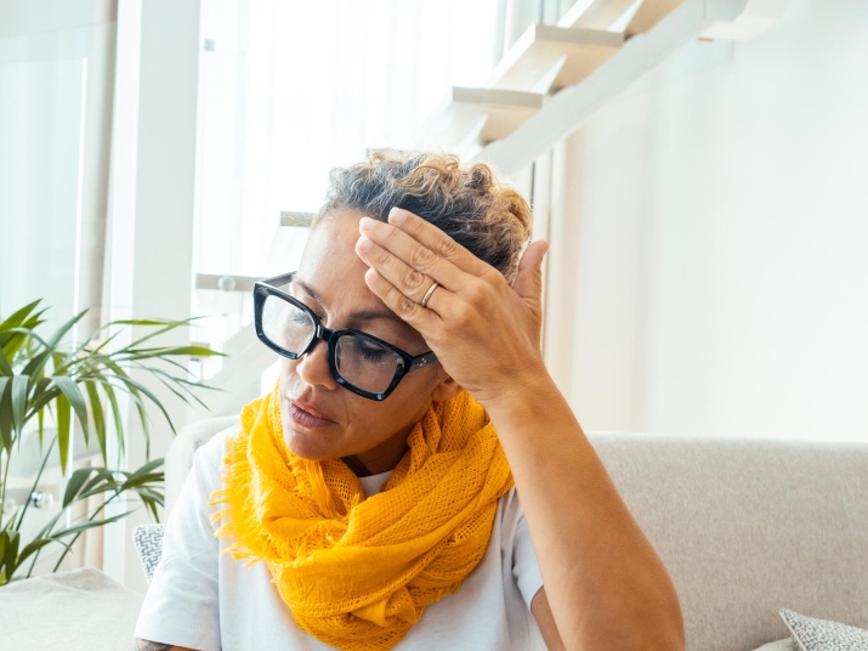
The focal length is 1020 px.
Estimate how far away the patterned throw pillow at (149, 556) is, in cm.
132.8
